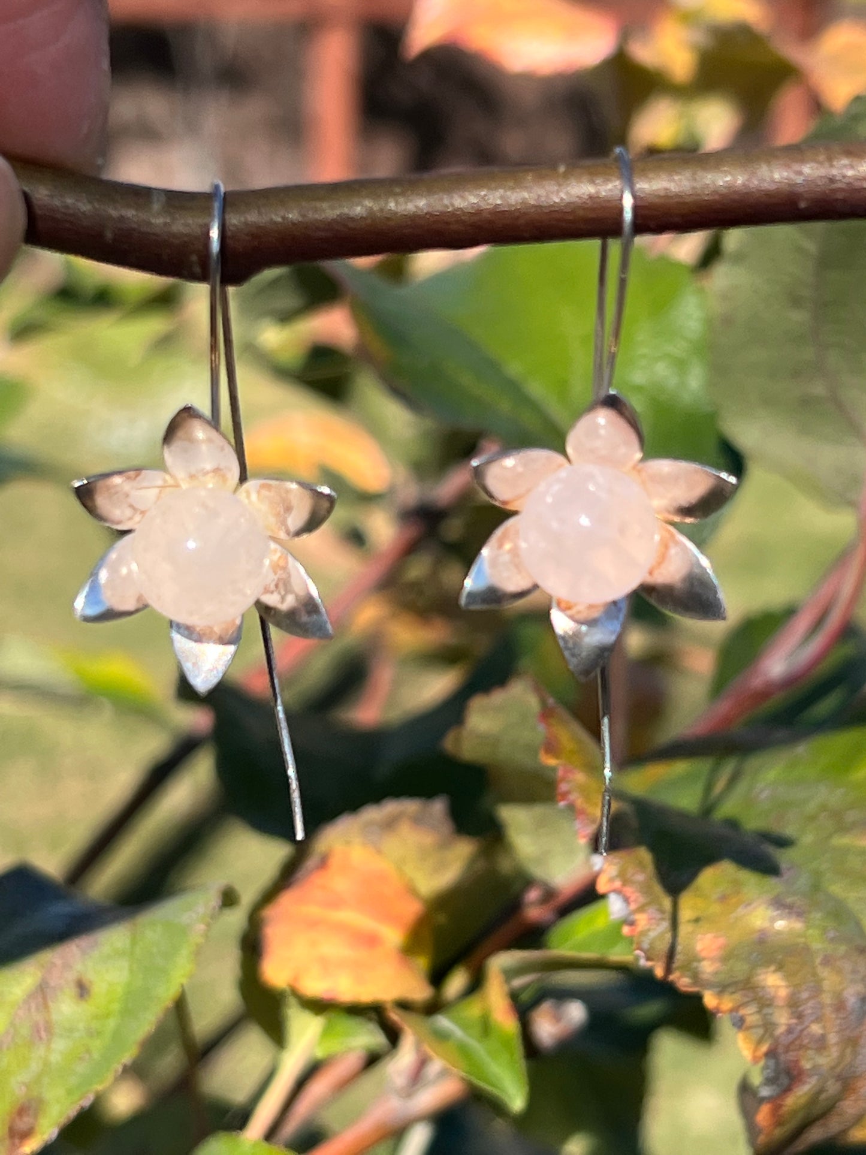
real distance the green leaf located at (544, 343) to the flower earring located at (599, 518) (meters) = 0.035
camera range to the green leaf located at (544, 343) (meters) = 0.131
Euclidean the long earring hook wire located at (598, 391)–the rose quartz bead located at (588, 534) (meters) = 0.010
greater camera distance (the rose quartz bead located at (588, 534), the spot at pixel (461, 29)) = spot at pixel (461, 29)
